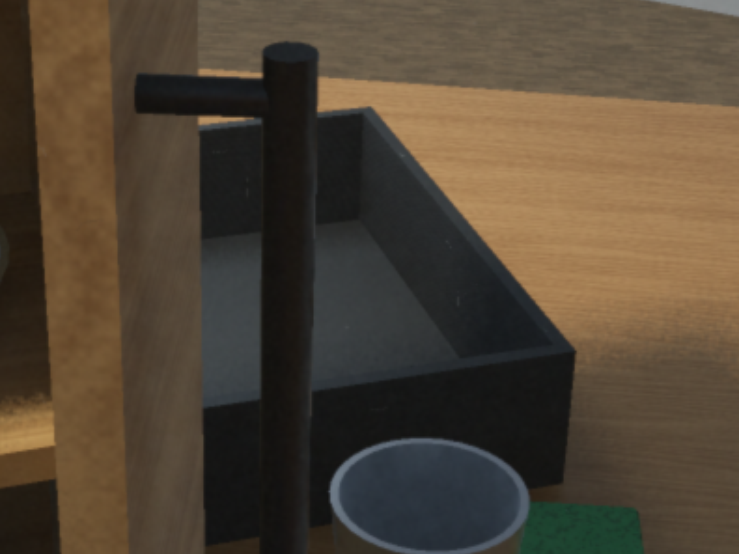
What's the distance from my viewpoint to point (437, 355)? Tell me briefly.
Approximately 0.91 m.

How far away does point (527, 415) sit from the point where this was shot? Tell me briefly.
Roughly 0.80 m from the viewpoint.

Estimate depth: point (368, 286). Tell me briefly.
About 0.98 m.

What distance separates point (571, 331) from the camera? Tell me briefly.
0.95 m.

How far apart are point (368, 286) and point (69, 273) in real space, point to point? Tell me briefly.
Close to 0.65 m.

Distance of point (334, 357) from the lens? Tell me briefly.
About 0.91 m.

depth from camera for point (81, 523)
Answer in a sentence.
It's 0.36 m away.

Find the real distance, not the image one, between point (81, 523) and point (571, 331). Tell me briefly.
Around 0.61 m, point to point.

